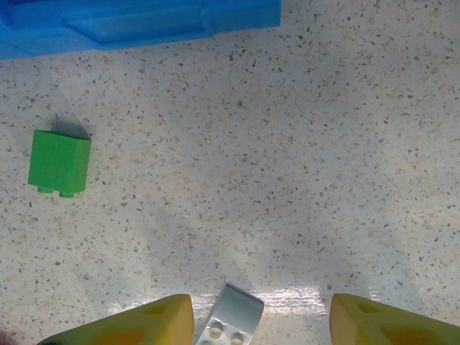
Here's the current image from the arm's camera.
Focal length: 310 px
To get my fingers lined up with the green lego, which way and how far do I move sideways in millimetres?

left 135

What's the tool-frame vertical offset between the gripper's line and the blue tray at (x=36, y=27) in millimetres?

up 79

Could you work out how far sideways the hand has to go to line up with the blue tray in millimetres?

left 116

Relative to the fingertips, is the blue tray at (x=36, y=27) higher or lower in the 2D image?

higher

